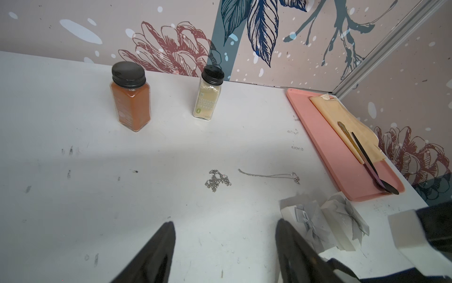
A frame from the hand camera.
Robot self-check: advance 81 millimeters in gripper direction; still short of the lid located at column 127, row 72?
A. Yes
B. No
A
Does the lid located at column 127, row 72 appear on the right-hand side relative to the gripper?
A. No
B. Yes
A
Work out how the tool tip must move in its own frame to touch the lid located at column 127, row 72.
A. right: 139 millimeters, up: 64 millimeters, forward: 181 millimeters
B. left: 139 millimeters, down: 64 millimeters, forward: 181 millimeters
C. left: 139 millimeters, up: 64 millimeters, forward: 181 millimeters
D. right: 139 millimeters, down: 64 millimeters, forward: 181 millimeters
C
